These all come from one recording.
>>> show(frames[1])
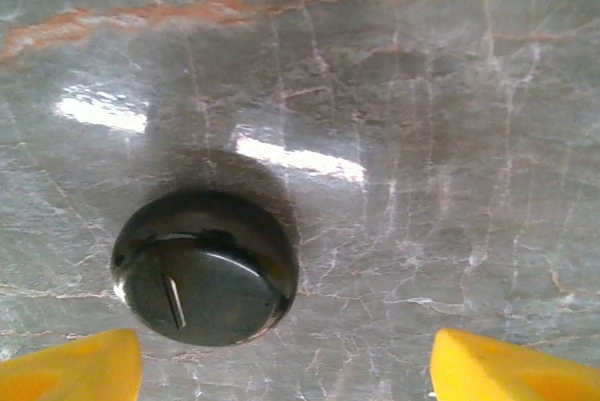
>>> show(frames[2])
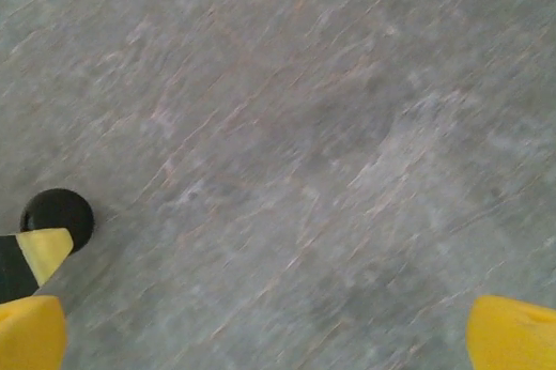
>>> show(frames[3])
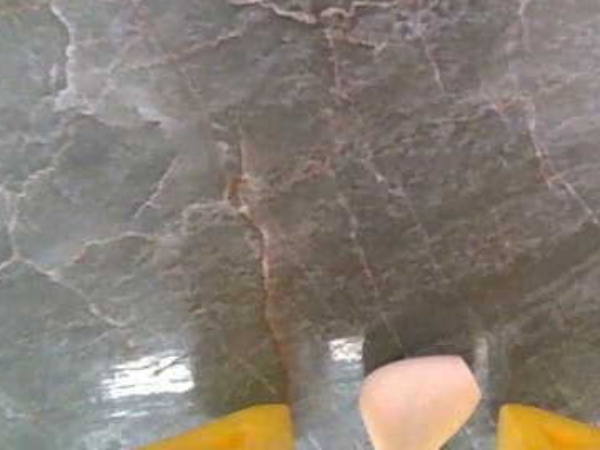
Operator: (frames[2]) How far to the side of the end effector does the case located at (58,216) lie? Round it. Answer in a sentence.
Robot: Centering the tool tip on the case located at (58,216) calls for a sideways translation of 6in to the left.
